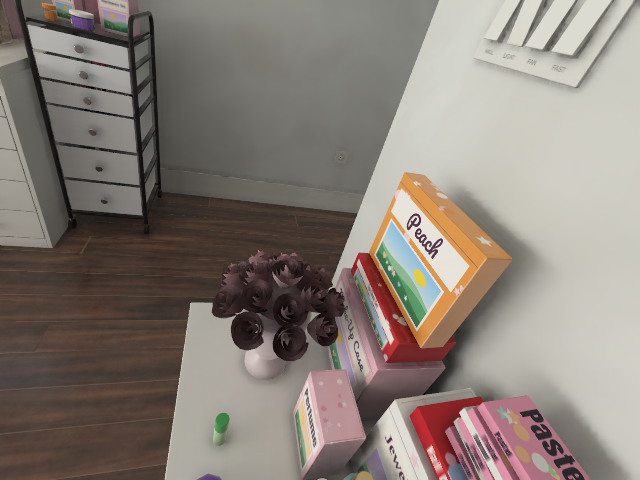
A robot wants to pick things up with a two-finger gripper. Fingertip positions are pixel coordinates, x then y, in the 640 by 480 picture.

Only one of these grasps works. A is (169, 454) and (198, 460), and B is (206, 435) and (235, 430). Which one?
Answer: B

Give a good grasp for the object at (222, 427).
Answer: [[207, 428], [234, 431]]

